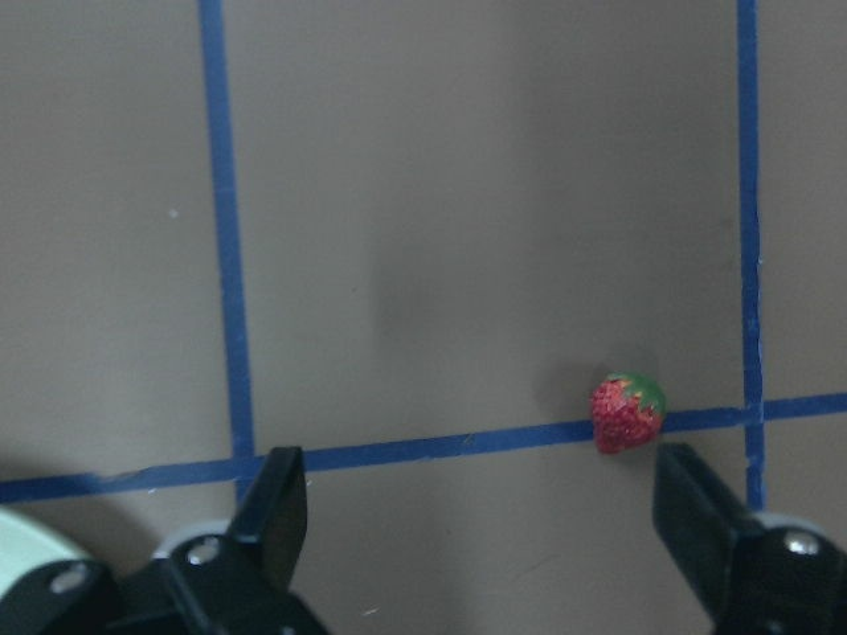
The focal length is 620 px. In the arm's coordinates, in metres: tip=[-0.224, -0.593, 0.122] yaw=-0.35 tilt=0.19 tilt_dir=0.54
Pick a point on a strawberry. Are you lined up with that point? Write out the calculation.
Strawberry: at (627, 404)
Spot straight below the gripper: (434, 386)
Gap right in the picture ≈ 0.080 m
Gap up in the picture ≈ -0.006 m
Picture right, in the arm's axes = (cos(yaw), sin(yaw)) = (cos(-0.35), sin(-0.35)) = (0.939, -0.343)
Picture up, in the arm's axes = (-sin(yaw), cos(yaw)) = (0.343, 0.939)
Move = gap right × picture right + gap up × picture up = 0.080 × (0.939, -0.343) + (-0.006) × (0.343, 0.939) = (0.073, -0.033) m
New position = tip + move = (-0.224, -0.593) + (0.073, -0.033) = (-0.151, -0.626) m
Length of the move = √(0.073² + (-0.033)²) = 0.080 m
Lined up (within 0.02 m)? 0.080 ≥ 0.02, so no
